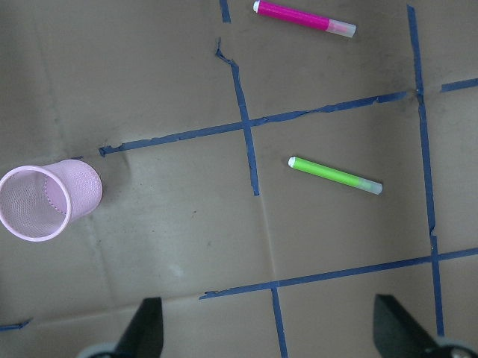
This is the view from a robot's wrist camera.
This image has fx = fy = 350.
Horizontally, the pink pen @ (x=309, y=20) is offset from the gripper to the right.
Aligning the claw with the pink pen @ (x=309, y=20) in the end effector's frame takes 7.5 centimetres to the right and 23.5 centimetres up.
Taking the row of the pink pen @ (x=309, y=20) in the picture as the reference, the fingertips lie below it.
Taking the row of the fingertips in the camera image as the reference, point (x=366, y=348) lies below it.
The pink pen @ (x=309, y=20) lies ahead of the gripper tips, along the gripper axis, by 30.3 centimetres.
